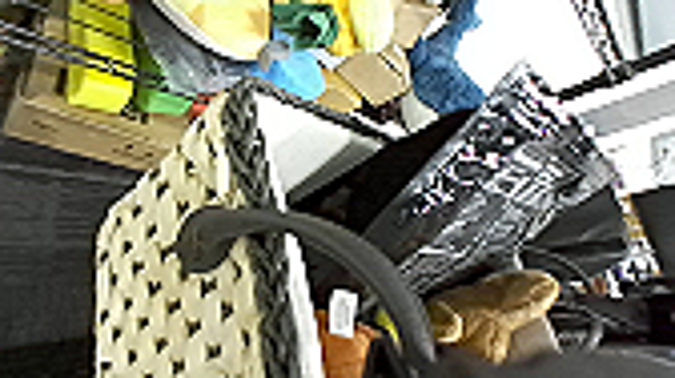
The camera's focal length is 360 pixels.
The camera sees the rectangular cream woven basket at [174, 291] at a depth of 173 millimetres.
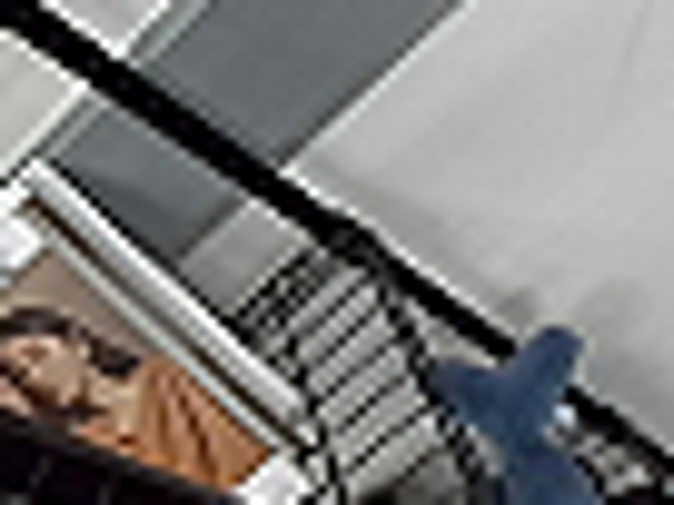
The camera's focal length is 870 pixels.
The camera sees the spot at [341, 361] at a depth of 736 millimetres.
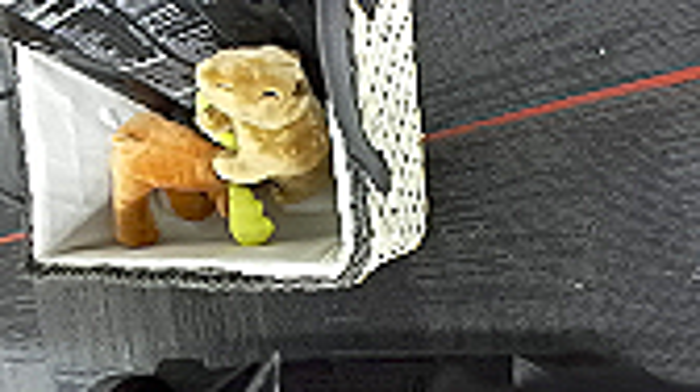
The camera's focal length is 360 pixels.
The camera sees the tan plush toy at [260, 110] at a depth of 256 millimetres.
